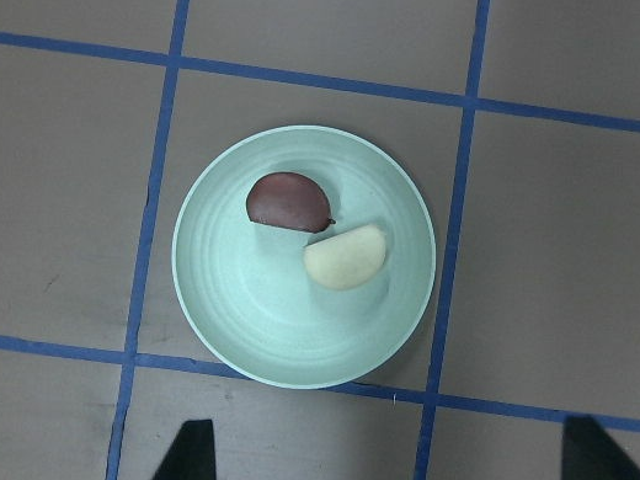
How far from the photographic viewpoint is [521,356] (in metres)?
0.46

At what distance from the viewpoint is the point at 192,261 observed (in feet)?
1.48

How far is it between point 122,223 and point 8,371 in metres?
0.15

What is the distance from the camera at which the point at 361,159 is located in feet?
1.47

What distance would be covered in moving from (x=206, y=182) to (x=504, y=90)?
25.1 centimetres

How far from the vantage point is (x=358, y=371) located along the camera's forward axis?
43.9 centimetres

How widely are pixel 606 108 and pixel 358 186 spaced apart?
213mm

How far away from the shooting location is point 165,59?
468 millimetres

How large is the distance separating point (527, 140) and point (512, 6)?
4.39 inches

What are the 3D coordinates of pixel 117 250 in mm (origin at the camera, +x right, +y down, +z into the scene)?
(-164, 8, 469)

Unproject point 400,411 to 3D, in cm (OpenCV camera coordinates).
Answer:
(6.5, 13.8, 46.1)

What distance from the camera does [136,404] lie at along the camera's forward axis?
46.8 centimetres

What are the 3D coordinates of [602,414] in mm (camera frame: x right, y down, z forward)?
(228, 141, 455)

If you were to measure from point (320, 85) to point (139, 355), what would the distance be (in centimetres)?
26.3

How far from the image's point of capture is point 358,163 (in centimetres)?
45.0

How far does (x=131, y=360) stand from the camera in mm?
468

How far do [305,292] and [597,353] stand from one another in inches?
9.51

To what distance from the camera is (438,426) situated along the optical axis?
1.508 ft
